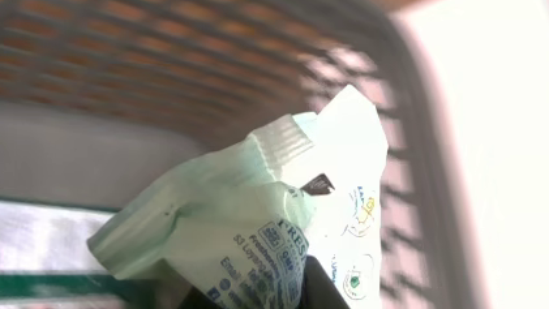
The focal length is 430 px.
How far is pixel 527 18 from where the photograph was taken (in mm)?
486

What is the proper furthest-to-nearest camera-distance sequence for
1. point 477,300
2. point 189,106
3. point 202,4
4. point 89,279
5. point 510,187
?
point 510,187
point 189,106
point 89,279
point 477,300
point 202,4

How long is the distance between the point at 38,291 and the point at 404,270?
0.905 feet

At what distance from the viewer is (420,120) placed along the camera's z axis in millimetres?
345

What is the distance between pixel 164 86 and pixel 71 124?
0.091m

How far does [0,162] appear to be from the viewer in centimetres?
31.5

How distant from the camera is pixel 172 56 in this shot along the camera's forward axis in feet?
1.054

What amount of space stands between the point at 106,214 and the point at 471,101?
0.428 m

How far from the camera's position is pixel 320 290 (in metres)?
0.074

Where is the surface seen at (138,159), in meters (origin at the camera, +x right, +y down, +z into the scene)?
(-0.130, 0.005, 0.403)

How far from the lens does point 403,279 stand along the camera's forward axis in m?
0.337

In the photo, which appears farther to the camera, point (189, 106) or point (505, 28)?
point (505, 28)

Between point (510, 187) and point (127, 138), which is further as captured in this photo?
point (510, 187)

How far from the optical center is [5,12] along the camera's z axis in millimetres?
248

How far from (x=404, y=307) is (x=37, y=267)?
0.277 m

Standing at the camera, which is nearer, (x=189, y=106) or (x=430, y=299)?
(x=430, y=299)

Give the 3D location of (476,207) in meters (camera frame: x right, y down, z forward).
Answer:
(0.237, 0.062, 0.509)

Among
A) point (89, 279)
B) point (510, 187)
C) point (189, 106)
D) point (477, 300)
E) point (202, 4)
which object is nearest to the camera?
point (202, 4)

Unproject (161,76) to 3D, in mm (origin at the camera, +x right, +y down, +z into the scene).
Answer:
(-93, -64, 340)

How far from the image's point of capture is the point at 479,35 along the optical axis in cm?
51.3

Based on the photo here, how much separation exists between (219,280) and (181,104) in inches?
12.69

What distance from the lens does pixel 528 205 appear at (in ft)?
1.579

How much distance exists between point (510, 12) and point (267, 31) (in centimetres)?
34.0
